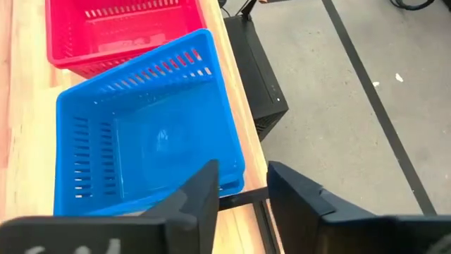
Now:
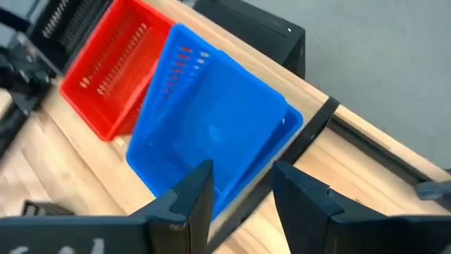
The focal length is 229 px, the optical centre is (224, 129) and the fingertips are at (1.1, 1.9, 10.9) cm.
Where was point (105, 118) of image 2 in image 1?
[70, 42]
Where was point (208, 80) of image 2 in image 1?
[194, 94]
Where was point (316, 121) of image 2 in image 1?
[249, 195]
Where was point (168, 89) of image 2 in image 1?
[153, 72]
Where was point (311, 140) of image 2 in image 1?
[233, 206]
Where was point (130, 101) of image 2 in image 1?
[109, 49]
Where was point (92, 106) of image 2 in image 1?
[67, 19]
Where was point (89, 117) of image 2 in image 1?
[55, 27]
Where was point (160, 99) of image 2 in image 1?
[139, 73]
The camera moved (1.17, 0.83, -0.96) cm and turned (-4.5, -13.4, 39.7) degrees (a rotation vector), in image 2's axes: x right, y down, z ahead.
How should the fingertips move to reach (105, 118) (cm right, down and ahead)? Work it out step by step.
Same point in image 1: (70, 42)
Lens distortion: small
Corrected for the turn = (70, 42) rotated by (4.5, 13.4, -39.7) degrees = (112, 125)
Disparity in x = 112 - 105 = 7 px, too small to triangulate
Depth by eye ~ 28.9 cm
Right of the camera ~ -15.2 cm
Down from the camera ~ -1.4 cm
From the fingertips = (right, down, depth) - fingertips = (-15.2, -1.4, 28.9) - (1.1, 1.9, 10.9) = (-16.3, -3.3, 18.0) cm
Between the fingers? no
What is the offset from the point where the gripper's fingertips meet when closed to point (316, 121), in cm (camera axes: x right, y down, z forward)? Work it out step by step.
Same point in image 1: (249, 195)
Lens distortion: small
Corrected for the turn = (249, 195) rotated by (4.5, 13.4, -39.7) degrees = (334, 130)
Disparity in x = 334 - 316 = 18 px
Pixels from centre = 334 - 224 = 110 px
Depth = (focal length * move right - pixels from centre * move ahead) / disparity = (229 * 1.17 - 110 * (-0.96)) / 18 = (267.93 - (-105.6)) / 18 = 373.53 / 18 = 20.8 cm
Right of the camera = (x - centre x) * depth / focal length = (316 - 224) * 20.8 / 229 = 8.4 cm
Down from the camera = (y - centre y) * depth / focal length = (121 - 129) * 20.8 / 229 = -0.7 cm
From the fingertips = (right, down, depth) - fingertips = (8.4, -0.7, 20.8) - (1.1, 1.9, 10.9) = (7.3, -2.6, 9.9) cm
Between the fingers? no
